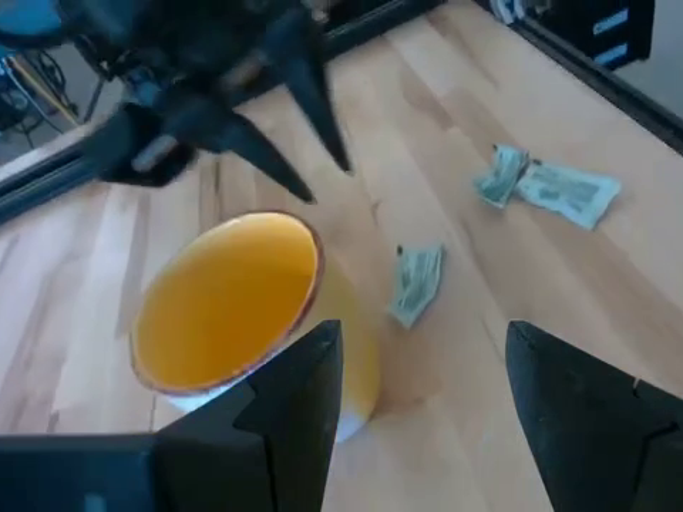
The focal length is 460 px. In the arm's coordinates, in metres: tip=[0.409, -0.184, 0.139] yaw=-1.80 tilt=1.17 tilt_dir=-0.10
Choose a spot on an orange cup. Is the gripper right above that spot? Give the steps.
Orange cup: at (252, 285)
Going straight down, the gripper lands at: (496, 508)
Gap right in the image: about -0.089 m
Gap up in the image: about 0.081 m
Image right, in the arm's axes = (cos(yaw), sin(yaw)) = (cos(-1.80), sin(-1.80)) = (-0.227, -0.974)
Image up, in the arm's axes = (-sin(yaw), cos(yaw)) = (0.974, -0.227)
Move = gap right * image right + gap up * image up = -0.089 * (-0.227, -0.974) + 0.081 * (0.974, -0.227) = (0.099, 0.068) m
Target = tip + move = (0.409, -0.184) + (0.099, 0.068) = (0.508, -0.116) m
Length of the move = sqrt(0.099^2 + 0.068^2) = 0.120 m
Lined up (within 0.02 m)? 0.120 >= 0.02, so no
